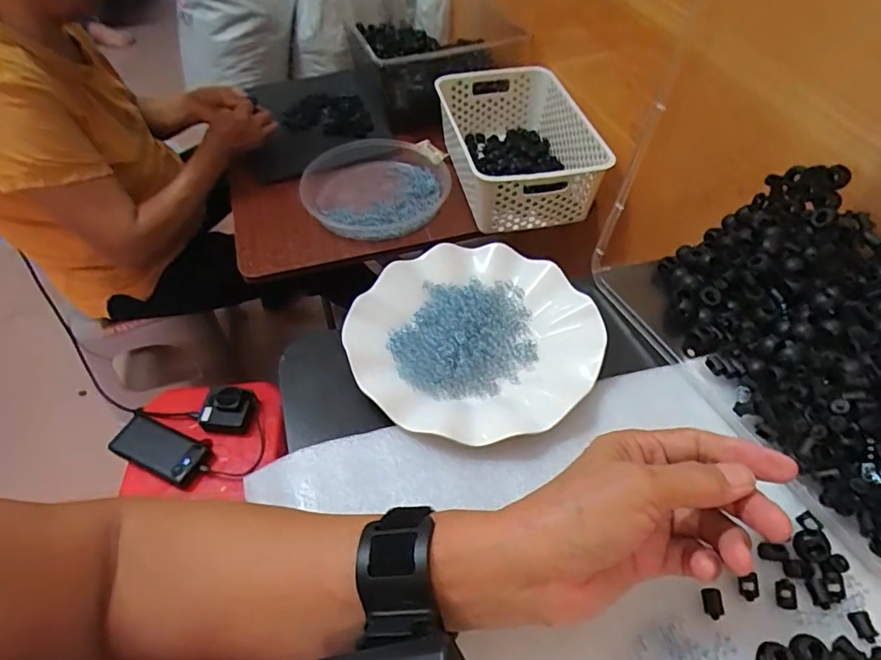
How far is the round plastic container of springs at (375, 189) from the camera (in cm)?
86.3
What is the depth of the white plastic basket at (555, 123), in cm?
85.5
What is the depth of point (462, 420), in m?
0.397
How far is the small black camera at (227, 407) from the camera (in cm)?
89.0
